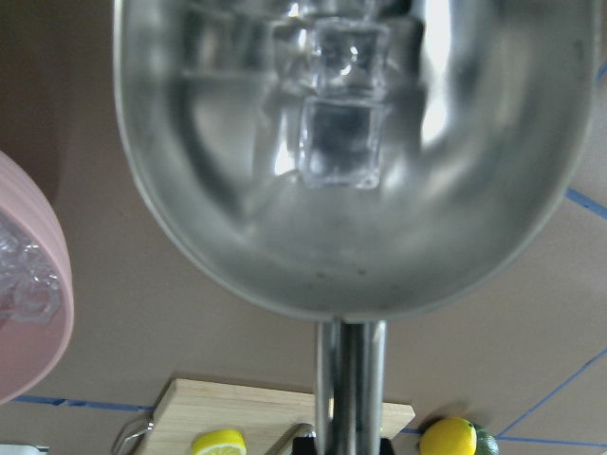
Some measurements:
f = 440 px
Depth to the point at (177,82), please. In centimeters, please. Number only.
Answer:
13
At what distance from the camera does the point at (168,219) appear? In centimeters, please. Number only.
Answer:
12
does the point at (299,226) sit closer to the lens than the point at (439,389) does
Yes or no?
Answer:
yes
